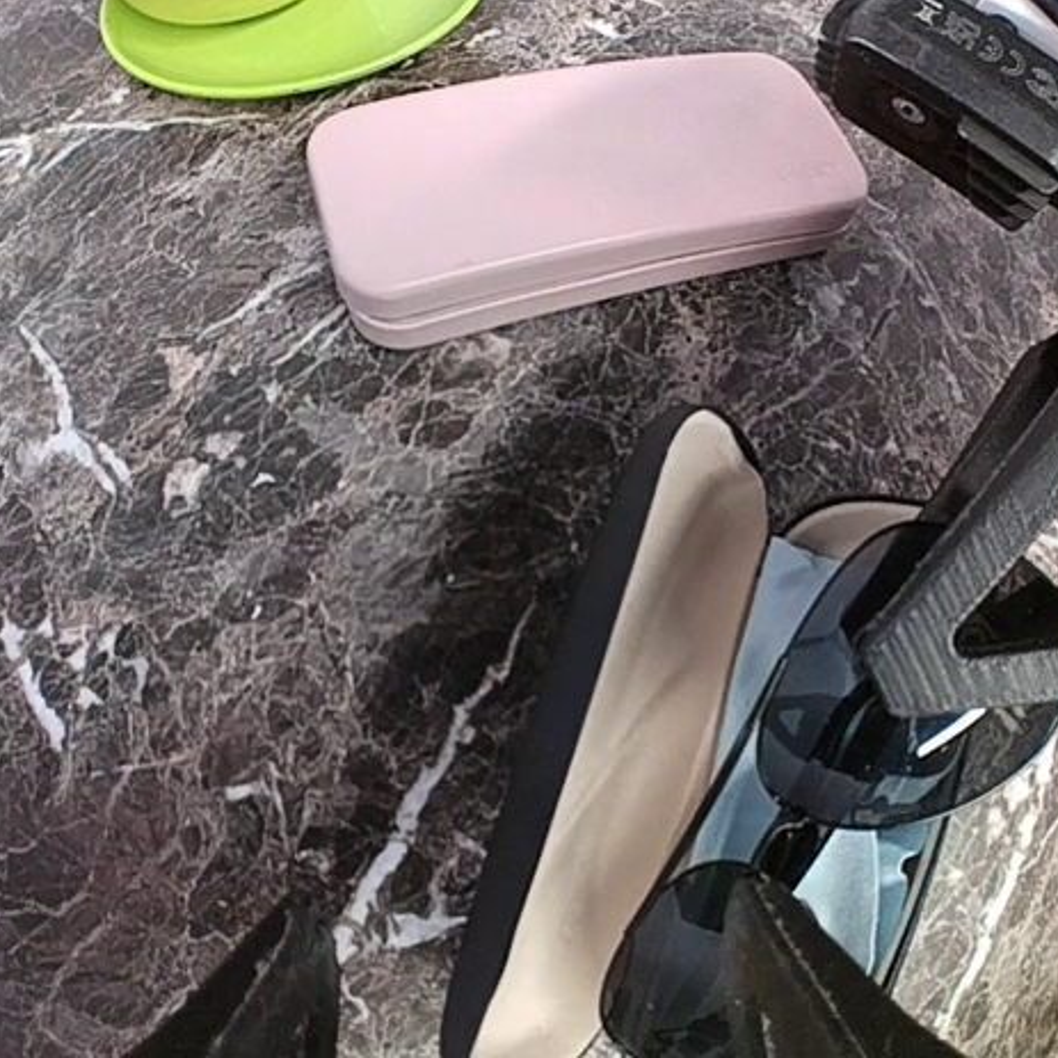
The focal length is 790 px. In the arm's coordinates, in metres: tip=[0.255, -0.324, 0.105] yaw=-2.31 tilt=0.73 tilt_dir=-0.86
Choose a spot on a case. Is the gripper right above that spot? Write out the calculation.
Case: at (492, 202)
Spot straight below the gripper: (491, 845)
Gap right in the image: about -0.001 m
Gap up in the image: about 0.160 m
Image right, in the arm's axes = (cos(yaw), sin(yaw)) = (cos(-2.31), sin(-2.31)) = (-0.674, -0.739)
Image up, in the arm's axes = (-sin(yaw), cos(yaw)) = (0.739, -0.674)
Move = gap right * image right + gap up * image up = -0.001 * (-0.674, -0.739) + 0.160 * (0.739, -0.674) = (0.119, -0.107) m
New position = tip + move = (0.255, -0.324) + (0.119, -0.107) = (0.374, -0.431) m
Distance to move = sqrt(0.119^2 + (-0.107)^2) = 0.160 m
Lined up (within 0.02 m)? 0.160 >= 0.02, so no
